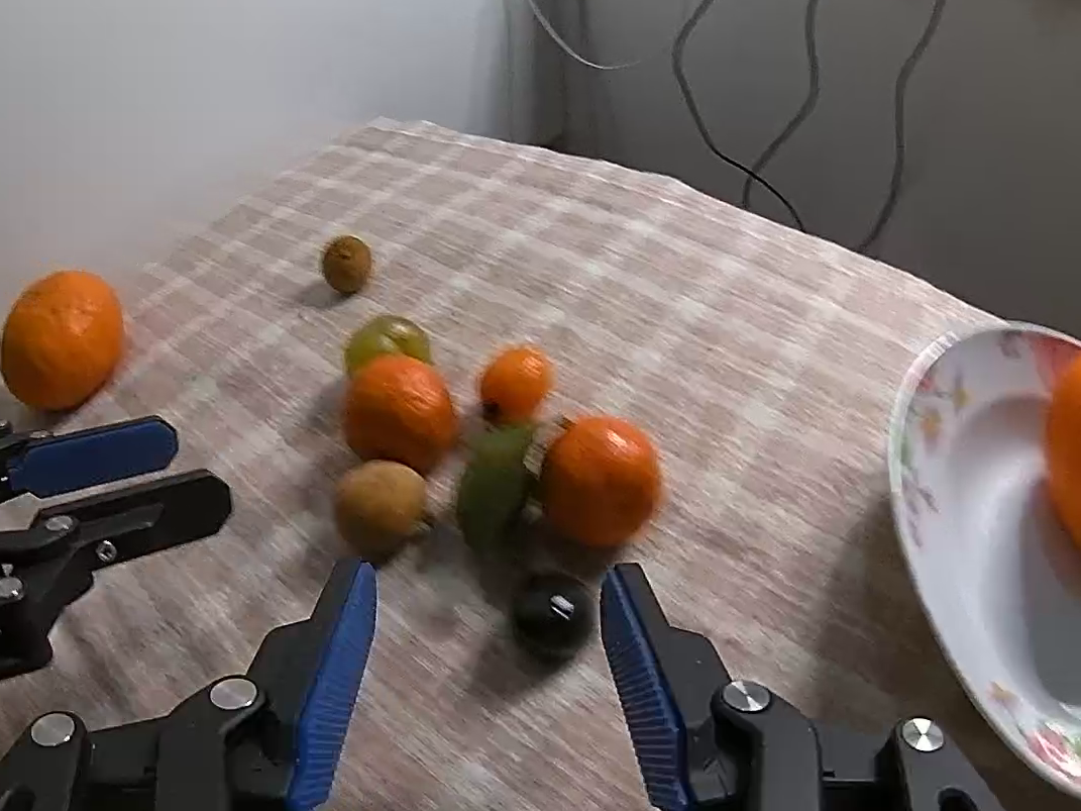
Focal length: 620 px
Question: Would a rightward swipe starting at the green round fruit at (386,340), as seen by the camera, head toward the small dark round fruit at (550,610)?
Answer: yes

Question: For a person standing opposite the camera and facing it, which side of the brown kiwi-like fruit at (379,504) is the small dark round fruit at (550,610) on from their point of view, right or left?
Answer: left

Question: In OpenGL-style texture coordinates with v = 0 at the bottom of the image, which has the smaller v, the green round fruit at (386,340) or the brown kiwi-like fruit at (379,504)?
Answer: the brown kiwi-like fruit

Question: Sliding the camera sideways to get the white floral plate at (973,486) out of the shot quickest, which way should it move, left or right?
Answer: left

